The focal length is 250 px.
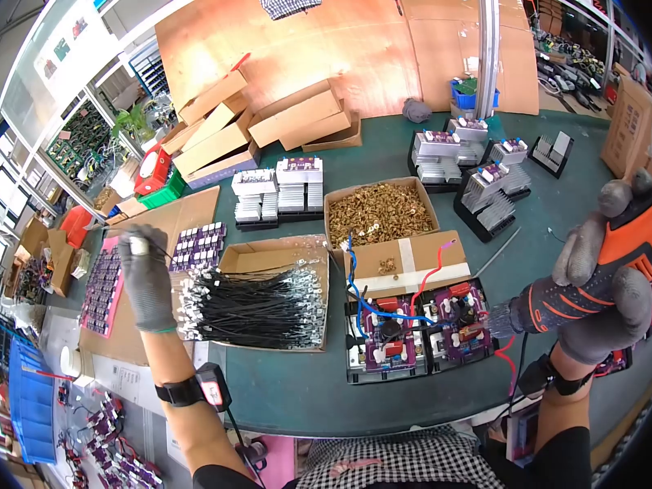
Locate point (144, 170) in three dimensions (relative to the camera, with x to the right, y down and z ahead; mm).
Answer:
(-657, -266, 711)

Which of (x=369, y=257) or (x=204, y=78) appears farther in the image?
(x=204, y=78)

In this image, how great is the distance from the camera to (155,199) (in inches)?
28.32

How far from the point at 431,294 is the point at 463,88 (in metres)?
0.62

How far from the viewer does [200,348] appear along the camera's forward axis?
45.7 cm

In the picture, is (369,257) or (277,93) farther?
(277,93)

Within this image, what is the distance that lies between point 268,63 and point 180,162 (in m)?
0.44

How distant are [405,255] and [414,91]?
0.59 metres

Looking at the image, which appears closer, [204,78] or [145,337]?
[145,337]

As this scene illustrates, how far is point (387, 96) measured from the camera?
27.19 inches

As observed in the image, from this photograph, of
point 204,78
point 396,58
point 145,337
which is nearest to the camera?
point 145,337

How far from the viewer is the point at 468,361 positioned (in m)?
0.27

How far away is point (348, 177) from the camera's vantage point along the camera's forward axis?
608mm

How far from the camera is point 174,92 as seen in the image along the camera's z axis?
70.6 centimetres

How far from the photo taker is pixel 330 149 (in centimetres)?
68.7

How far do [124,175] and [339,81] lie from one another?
2.721 feet

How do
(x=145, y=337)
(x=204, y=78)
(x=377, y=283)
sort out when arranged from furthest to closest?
(x=204, y=78) > (x=377, y=283) > (x=145, y=337)

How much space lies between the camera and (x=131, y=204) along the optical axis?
2.388ft

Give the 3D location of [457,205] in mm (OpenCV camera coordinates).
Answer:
(283, -81, 481)

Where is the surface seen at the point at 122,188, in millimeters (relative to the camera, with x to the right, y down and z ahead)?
(-750, -199, 685)

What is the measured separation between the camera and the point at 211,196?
2.273 feet

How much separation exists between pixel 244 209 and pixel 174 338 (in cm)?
36.2

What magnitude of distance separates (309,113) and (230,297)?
494 millimetres
